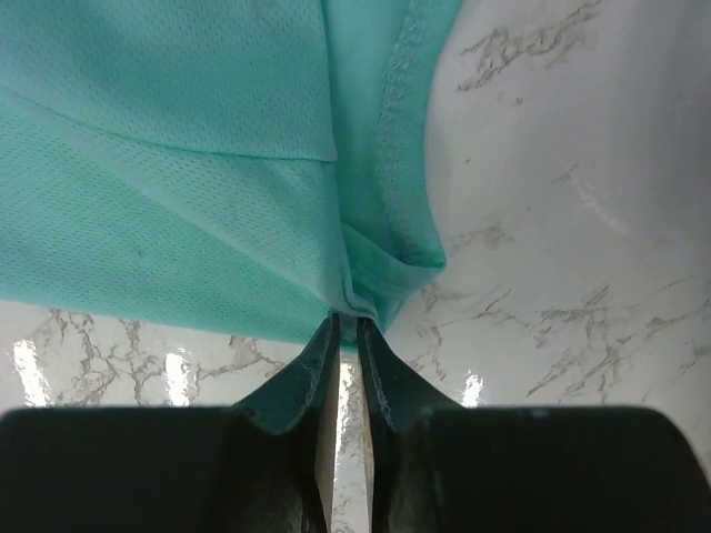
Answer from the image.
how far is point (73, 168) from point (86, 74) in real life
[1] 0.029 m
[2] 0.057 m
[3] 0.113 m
[1]
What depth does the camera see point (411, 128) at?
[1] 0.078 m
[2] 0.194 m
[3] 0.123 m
[3]
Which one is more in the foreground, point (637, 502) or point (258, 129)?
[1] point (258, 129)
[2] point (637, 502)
[2]
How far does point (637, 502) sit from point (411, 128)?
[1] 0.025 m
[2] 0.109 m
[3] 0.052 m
[2]
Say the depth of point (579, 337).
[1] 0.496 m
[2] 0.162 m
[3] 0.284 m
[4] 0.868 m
[2]
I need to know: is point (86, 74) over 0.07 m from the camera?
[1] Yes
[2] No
[1]
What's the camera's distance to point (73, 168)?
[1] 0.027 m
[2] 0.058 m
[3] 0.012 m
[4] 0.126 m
[4]
